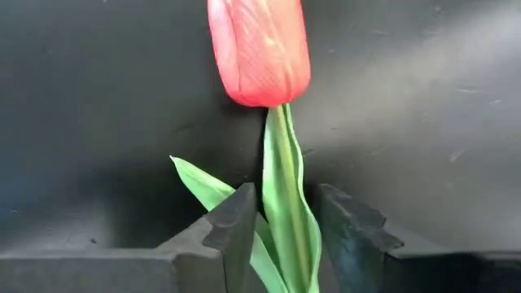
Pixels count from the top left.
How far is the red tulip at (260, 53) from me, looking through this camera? approximately 7.5 centimeters
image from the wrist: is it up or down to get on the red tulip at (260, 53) up
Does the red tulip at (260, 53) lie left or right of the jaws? left
